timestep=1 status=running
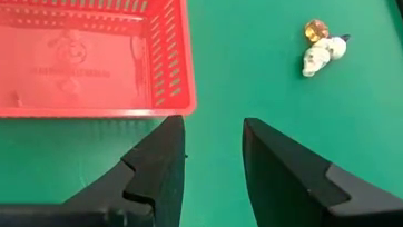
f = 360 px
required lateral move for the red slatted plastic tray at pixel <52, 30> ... left
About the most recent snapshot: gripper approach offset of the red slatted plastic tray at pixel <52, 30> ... 17.7 centimetres
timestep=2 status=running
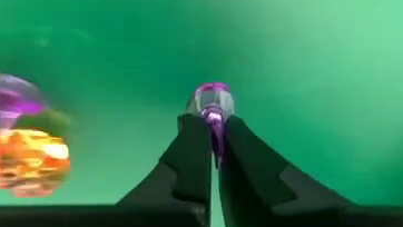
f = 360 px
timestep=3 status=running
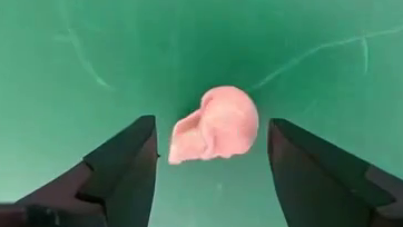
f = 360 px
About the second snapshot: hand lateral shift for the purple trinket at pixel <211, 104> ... 0.2 centimetres to the left
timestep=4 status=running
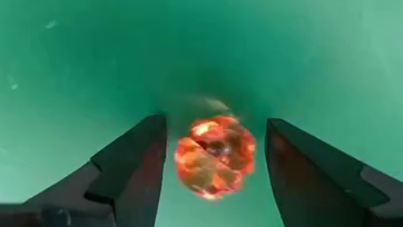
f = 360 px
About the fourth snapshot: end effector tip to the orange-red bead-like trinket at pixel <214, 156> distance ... 1.0 centimetres
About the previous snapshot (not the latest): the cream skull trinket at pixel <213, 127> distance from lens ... 11.3 centimetres
